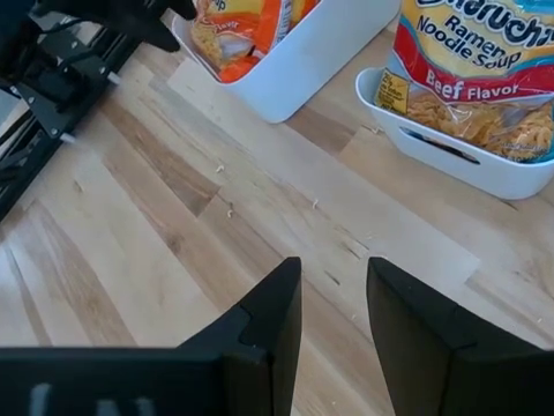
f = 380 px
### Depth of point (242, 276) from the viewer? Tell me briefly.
34.8 centimeters, roughly.

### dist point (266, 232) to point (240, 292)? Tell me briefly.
roughly 5.9 centimeters

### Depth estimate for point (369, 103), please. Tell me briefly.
26.6 centimeters.

